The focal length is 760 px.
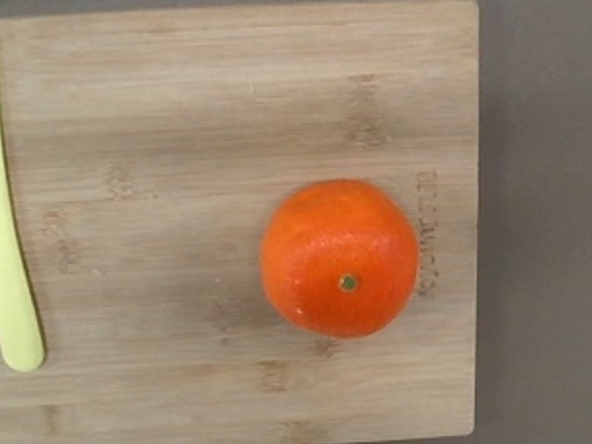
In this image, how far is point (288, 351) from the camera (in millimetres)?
409

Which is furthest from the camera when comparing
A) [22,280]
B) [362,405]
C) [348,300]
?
[362,405]

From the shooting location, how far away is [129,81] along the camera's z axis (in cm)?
36.5

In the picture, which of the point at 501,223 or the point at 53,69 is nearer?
the point at 53,69

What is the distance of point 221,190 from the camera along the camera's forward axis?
382mm

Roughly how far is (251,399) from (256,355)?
0.089 feet

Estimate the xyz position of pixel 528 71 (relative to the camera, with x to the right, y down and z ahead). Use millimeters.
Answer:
(118, -77, 378)

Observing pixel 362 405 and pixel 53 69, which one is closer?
pixel 53 69

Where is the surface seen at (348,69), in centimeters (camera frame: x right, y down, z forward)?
(2.6, -7.4, 36.3)

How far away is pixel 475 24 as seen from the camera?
0.357 meters

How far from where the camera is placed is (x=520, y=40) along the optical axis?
14.69 inches

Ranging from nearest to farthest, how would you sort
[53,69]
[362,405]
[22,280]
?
[53,69] → [22,280] → [362,405]

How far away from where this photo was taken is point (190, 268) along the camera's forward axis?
1.294 ft

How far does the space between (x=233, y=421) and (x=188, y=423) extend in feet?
0.081

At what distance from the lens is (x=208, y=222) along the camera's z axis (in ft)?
1.269

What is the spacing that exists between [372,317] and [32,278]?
0.178 m

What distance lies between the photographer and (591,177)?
1.295 feet

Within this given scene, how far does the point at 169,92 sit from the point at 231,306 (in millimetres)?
115

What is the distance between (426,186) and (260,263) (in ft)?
0.308

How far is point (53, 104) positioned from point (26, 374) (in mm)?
147

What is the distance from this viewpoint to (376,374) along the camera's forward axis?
414 millimetres

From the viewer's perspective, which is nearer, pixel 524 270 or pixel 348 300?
pixel 348 300

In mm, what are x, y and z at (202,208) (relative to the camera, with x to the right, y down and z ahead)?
(-47, -7, 385)
